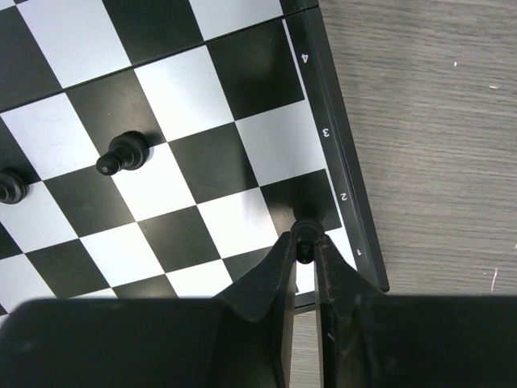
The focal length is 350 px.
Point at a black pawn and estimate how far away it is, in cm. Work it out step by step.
Location: (125, 157)
Opposite edges: (98, 158), (148, 146)
Span in pixels = sqrt((148 - 98)**2 + (158 - 146)**2) = 51 px
Actual span ~ 2.2 cm
Distance = focal length * actual span / span in pixels = 350 * 2.2 / 51 = 15.1 cm
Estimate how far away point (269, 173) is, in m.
0.159
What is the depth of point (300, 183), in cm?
16.1
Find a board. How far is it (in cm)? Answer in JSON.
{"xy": [202, 73], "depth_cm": 14.1}
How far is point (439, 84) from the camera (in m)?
0.160
